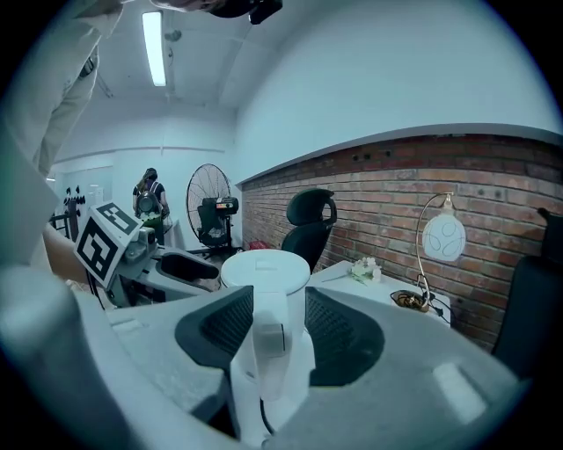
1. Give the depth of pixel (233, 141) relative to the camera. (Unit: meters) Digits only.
2.22
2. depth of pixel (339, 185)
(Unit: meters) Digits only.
0.78
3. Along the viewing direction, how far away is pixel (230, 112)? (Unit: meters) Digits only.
2.05
